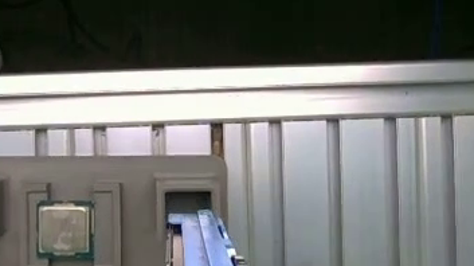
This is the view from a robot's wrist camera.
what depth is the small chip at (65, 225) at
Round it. Its depth is about 34 centimeters.
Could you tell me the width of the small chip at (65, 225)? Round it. 3 centimeters, roughly.
